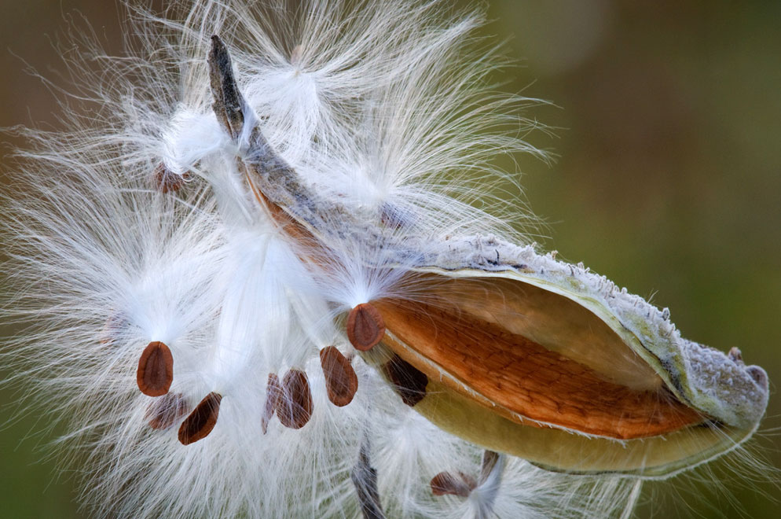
* **depth of the brown flat seed at (338,376):** 158 mm
* **depth at the open seed pod at (516,336):** 159 mm
* **point (360,252) distance to camera:** 159 mm
